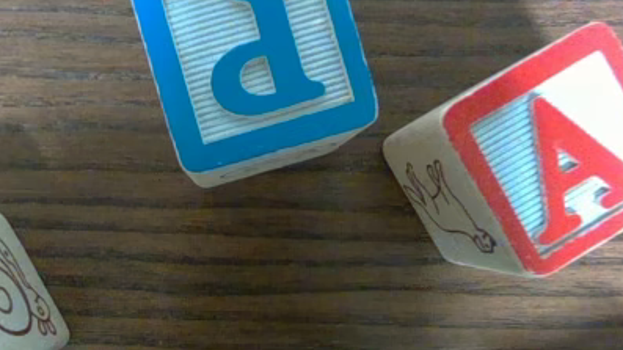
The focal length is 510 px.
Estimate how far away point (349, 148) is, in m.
0.103
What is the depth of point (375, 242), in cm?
10.3
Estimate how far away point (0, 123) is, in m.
0.101
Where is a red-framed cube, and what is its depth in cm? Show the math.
Pixel: (543, 162)
Edge pixels: (491, 78), (589, 250)
Size in the image = sqrt((589 - 491)**2 + (250 - 78)**2) = 198 px
Actual size ~ 2.9 cm
Distance = focal length * actual size / size in the image = 510 * 2.9 / 198 = 7.5 cm
